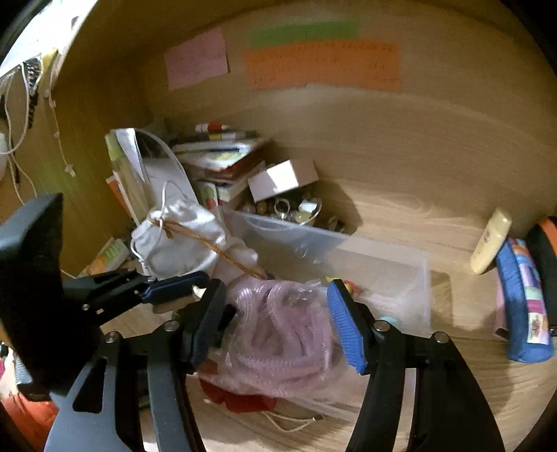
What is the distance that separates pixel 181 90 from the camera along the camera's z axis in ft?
1.004

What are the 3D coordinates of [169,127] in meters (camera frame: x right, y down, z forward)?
(-0.222, -0.216, 0.373)

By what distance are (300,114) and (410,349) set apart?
287mm

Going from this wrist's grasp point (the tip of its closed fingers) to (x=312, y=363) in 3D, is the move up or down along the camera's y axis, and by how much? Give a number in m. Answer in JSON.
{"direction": "down", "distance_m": 0.048}

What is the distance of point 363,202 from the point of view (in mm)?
300

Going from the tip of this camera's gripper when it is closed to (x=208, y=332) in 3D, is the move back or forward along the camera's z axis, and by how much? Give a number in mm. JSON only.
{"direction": "back", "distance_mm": 49}

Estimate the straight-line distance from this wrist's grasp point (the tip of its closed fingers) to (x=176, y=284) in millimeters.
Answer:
81

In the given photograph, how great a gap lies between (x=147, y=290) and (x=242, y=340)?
0.081 m

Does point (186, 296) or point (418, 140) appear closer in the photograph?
point (186, 296)

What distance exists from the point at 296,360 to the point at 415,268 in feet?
0.495

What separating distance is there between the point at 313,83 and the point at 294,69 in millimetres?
33

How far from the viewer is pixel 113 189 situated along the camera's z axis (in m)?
0.328

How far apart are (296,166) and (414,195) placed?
171 millimetres

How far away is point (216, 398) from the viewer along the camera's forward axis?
13.7 cm

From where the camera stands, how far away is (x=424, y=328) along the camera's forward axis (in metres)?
0.121

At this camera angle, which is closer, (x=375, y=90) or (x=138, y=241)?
(x=138, y=241)

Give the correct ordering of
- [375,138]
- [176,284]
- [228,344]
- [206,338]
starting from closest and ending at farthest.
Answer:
[206,338]
[228,344]
[176,284]
[375,138]

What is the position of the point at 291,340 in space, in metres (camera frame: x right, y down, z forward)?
(0.011, 0.074, 0.131)

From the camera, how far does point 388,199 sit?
0.277 metres

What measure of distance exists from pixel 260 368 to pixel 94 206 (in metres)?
0.407

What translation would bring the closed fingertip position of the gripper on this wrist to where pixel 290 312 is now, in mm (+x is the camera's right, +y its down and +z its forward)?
(10, 24, 22)

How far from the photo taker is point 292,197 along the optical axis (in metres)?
0.290

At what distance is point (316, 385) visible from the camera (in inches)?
4.36

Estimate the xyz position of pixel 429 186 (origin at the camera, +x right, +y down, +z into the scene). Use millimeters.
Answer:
(208, -60, 233)

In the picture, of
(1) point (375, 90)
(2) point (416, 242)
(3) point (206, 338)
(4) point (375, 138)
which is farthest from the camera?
(2) point (416, 242)

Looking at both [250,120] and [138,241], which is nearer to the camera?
[138,241]

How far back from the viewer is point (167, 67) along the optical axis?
0.916 ft
